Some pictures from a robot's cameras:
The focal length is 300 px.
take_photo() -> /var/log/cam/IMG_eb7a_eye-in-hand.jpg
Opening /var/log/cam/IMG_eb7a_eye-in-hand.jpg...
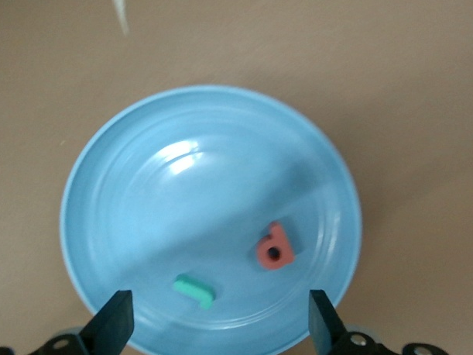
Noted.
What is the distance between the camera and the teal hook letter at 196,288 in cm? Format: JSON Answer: {"answer_cm": 22.0}
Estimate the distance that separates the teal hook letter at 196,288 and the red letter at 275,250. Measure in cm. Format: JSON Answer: {"answer_cm": 6.5}
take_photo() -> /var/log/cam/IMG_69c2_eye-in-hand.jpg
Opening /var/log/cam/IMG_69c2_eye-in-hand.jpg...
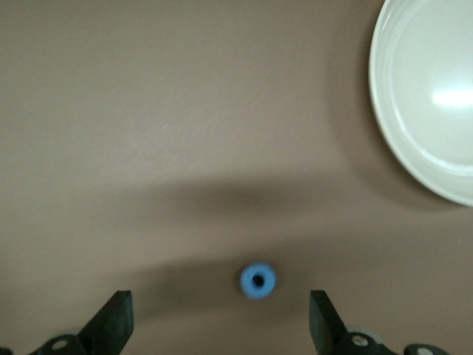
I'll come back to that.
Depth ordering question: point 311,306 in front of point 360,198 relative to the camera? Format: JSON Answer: {"answer": true}
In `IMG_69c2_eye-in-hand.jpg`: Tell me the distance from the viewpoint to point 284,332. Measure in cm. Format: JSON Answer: {"answer_cm": 23.3}
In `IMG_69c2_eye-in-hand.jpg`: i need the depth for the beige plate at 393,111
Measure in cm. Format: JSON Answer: {"answer_cm": 22.4}
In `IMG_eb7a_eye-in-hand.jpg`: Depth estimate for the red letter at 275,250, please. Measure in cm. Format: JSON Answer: {"answer_cm": 21.7}
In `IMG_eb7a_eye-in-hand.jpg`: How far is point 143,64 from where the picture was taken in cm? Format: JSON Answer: {"answer_cm": 20.1}
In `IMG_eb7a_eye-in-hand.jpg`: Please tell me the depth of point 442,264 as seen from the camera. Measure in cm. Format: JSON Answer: {"answer_cm": 22.8}
